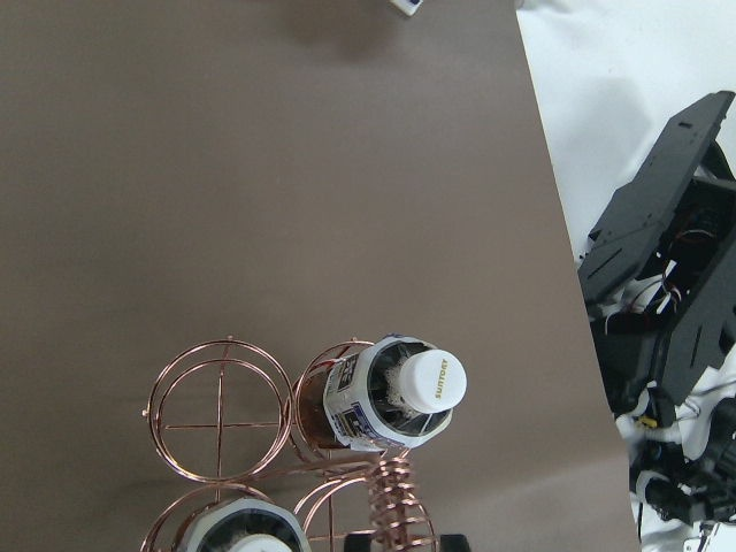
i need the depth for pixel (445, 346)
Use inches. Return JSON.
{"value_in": 21.9}
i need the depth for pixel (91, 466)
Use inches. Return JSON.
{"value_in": 17.1}
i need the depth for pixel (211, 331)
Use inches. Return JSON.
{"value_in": 19.2}
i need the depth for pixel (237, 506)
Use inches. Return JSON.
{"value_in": 12.4}
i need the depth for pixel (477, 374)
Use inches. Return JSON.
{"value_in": 22.1}
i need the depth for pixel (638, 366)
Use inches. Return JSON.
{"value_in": 24.6}
